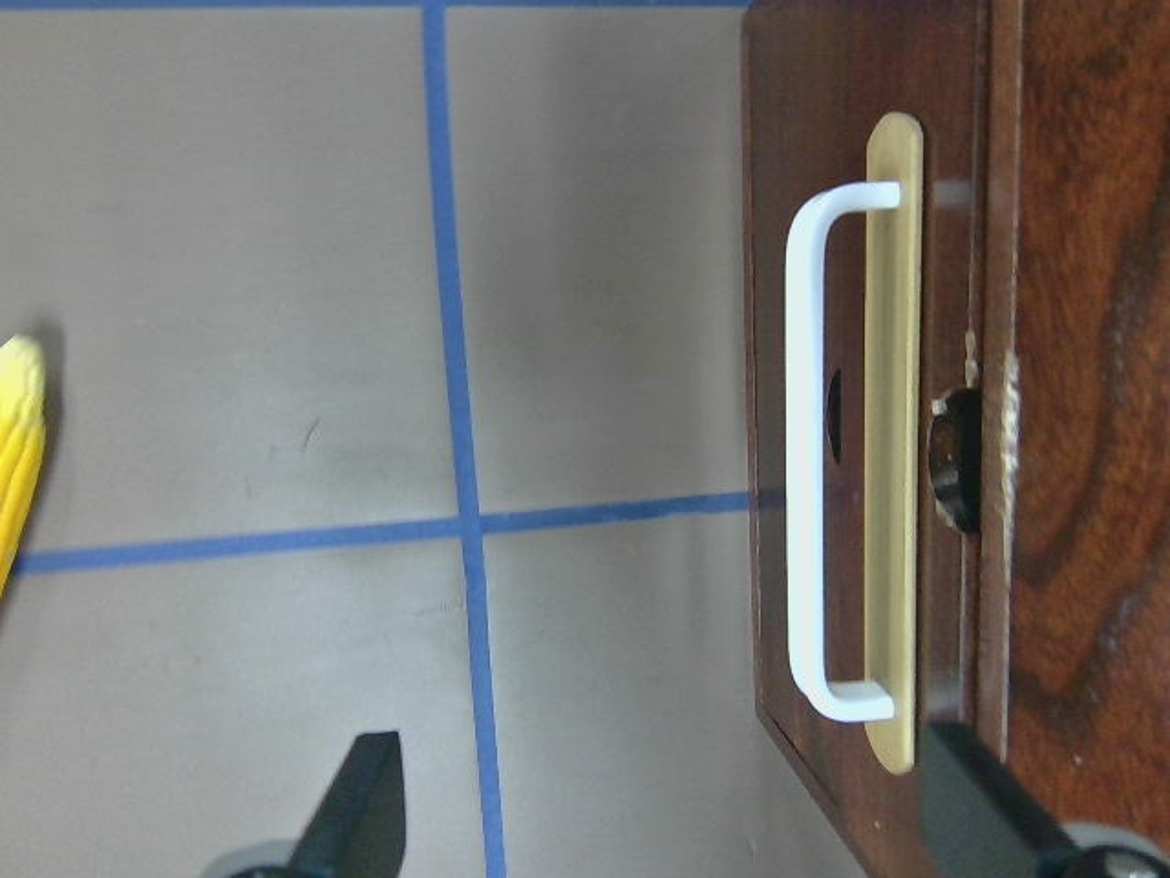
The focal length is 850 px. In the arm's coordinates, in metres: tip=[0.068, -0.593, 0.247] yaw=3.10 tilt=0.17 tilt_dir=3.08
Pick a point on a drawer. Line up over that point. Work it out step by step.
Drawer: pixel (814, 110)
Going straight down, the gripper lands at: (528, 499)
Gap right in the image ≈ 0.101 m
Gap up in the image ≈ 0.160 m
Image right, in the arm's axes = (cos(yaw), sin(yaw)) = (cos(3.10), sin(3.10)) = (-0.999, 0.042)
Image up, in the arm's axes = (-sin(yaw), cos(yaw)) = (-0.042, -0.999)
Move = gap right * image right + gap up * image up = 0.101 * (-0.999, 0.042) + 0.160 * (-0.042, -0.999) = (-0.108, -0.156) m
Target = tip + move = (0.068, -0.593) + (-0.108, -0.156) = (-0.040, -0.749) m
Length of the move = sqrt((-0.108)^2 + (-0.156)^2) = 0.190 m
Already lined up (within 0.02 m)? 0.190 >= 0.02, so no
